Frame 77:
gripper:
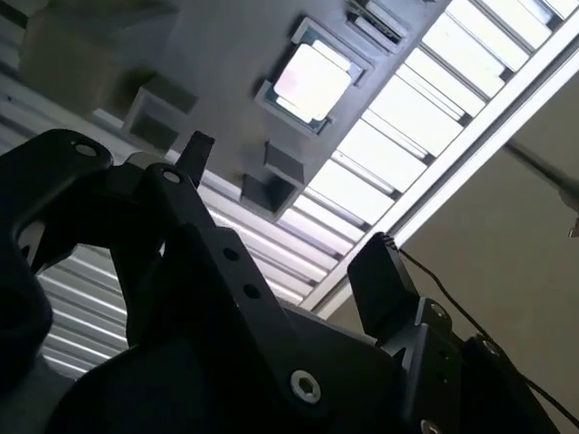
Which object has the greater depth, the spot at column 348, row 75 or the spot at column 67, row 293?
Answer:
the spot at column 67, row 293
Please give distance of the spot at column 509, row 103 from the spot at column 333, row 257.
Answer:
roughly 0.191 m
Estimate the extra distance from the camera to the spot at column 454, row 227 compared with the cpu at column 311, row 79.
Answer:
roughly 0.218 m
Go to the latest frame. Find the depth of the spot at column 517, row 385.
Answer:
roughly 0.097 m
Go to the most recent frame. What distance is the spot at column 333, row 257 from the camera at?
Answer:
roughly 0.370 m
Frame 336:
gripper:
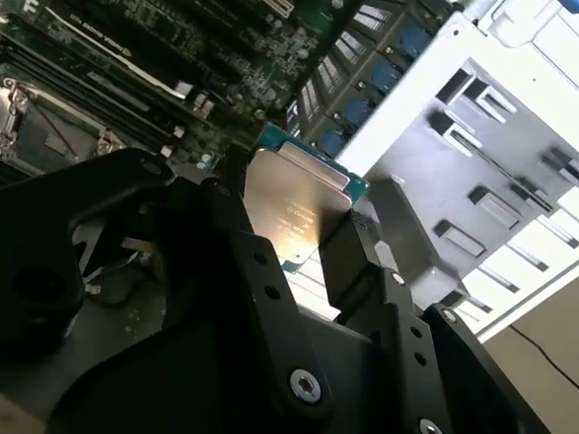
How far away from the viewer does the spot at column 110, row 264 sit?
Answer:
roughly 0.095 m
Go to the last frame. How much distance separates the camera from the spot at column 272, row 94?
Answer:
roughly 0.311 m
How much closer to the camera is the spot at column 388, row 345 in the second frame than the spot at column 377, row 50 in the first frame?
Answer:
0.176 m
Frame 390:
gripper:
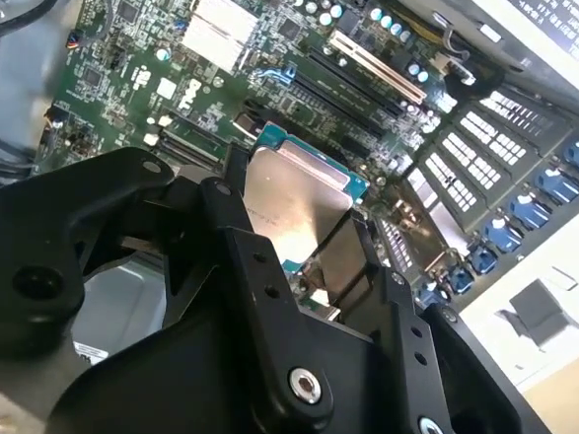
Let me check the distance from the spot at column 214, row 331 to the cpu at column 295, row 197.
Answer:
roughly 0.079 m
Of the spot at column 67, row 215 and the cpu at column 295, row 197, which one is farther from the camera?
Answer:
the cpu at column 295, row 197
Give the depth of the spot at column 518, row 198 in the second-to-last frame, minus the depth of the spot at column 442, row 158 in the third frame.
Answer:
0.069 m
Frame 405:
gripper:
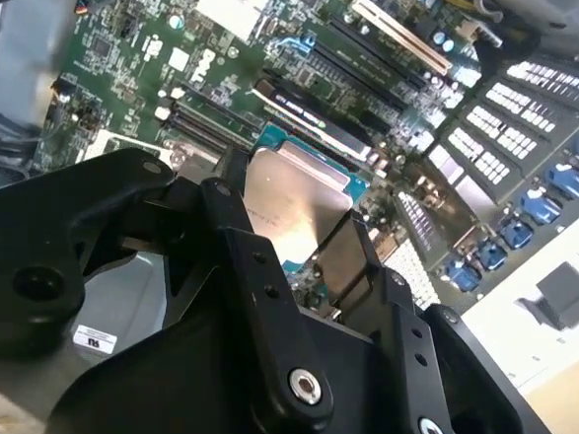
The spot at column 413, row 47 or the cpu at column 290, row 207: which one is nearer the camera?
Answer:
the cpu at column 290, row 207
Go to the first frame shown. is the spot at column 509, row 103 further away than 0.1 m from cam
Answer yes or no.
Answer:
yes
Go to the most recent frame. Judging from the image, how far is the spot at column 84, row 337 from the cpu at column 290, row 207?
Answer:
roughly 0.235 m
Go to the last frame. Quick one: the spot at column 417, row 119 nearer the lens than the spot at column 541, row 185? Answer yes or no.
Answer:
no
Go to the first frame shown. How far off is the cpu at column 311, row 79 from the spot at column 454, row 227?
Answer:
roughly 0.306 m
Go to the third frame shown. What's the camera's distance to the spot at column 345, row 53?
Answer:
roughly 0.295 m
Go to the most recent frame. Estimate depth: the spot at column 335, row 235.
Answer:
roughly 0.149 m
